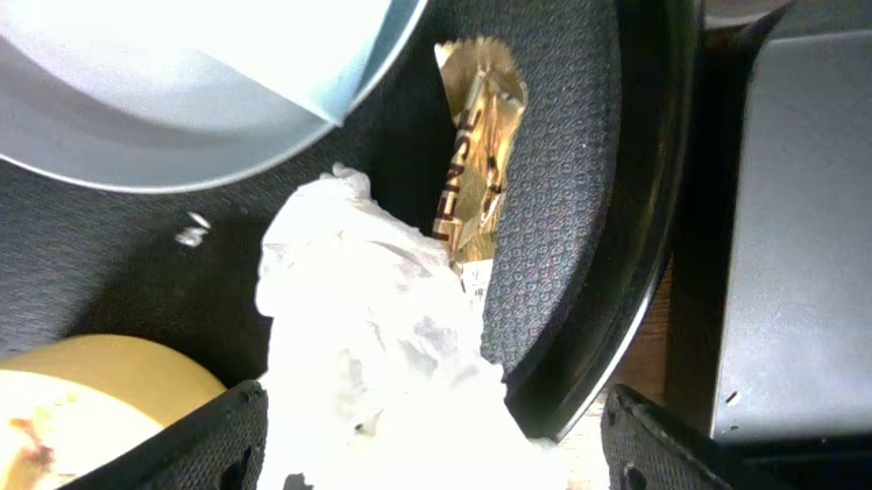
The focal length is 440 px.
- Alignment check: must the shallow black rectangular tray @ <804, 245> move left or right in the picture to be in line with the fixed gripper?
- Left.
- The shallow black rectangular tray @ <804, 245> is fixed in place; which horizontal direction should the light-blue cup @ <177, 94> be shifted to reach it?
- Right.
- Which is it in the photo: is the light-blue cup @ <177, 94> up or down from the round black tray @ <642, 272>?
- Up.
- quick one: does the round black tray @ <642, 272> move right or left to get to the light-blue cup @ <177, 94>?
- Left.
